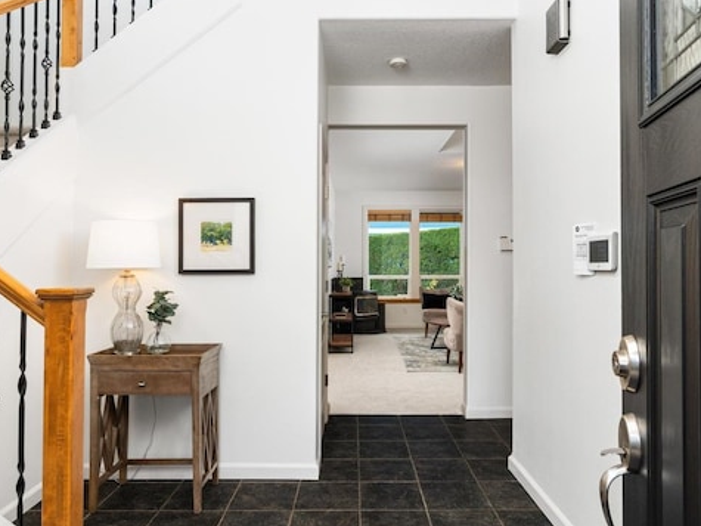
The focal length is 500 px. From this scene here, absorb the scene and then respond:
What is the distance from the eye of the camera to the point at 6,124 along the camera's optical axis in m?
2.53

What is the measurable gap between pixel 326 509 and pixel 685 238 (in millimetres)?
2264

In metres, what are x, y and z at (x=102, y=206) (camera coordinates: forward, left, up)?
(2.88, 1.42, 0.32)

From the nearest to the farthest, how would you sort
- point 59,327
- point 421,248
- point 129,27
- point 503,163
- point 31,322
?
point 59,327 < point 31,322 < point 129,27 < point 503,163 < point 421,248

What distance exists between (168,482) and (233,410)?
53cm

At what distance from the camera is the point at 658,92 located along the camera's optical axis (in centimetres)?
70

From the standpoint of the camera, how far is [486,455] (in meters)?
3.13

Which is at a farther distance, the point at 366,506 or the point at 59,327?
the point at 366,506

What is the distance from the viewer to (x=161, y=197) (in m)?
2.88

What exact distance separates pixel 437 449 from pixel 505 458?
16.7 inches

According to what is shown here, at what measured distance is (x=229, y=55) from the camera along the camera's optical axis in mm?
2905

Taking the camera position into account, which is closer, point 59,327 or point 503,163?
point 59,327

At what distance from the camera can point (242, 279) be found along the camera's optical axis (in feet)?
9.39

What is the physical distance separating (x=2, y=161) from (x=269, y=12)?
5.31ft

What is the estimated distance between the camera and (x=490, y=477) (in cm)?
279

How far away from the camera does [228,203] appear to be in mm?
2847

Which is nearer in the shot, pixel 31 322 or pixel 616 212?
pixel 616 212

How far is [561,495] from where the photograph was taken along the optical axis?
7.17 ft

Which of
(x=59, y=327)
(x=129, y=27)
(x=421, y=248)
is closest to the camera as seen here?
(x=59, y=327)

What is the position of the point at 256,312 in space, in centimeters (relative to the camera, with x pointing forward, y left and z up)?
(286, 54, -28)

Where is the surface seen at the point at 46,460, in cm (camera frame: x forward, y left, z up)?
(160, 98, -64)

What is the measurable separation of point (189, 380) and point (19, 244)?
107 centimetres

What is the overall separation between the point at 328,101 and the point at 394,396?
105 inches
